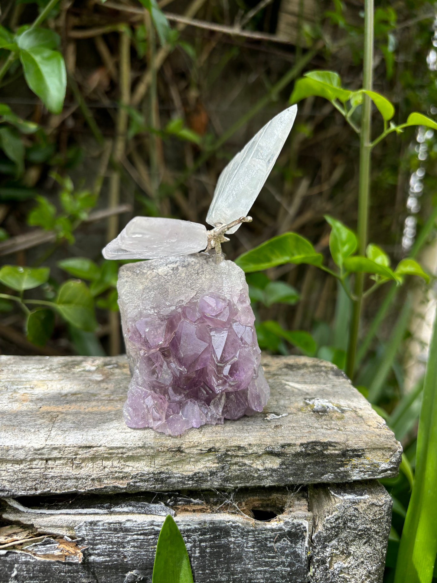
### the amethyst druzy cluster at pixel <194, 365>, width
(in centimetres) Leave out the unit.
6.1

### I'd like the real length of the upper quartz wing at pixel <249, 171>, please. (in centimetres) Leave out the unit.
5.5

### The crystal butterfly sculpture at pixel <194, 306> — how long is it in centimetres? Leave out the unit.
13.2

### In the actual world, the glossy green leaf cluster at pixel <339, 256> is how far from the amethyst druzy cluster at pixel <194, 365> in centimetres? Leave out the unit.
8.8

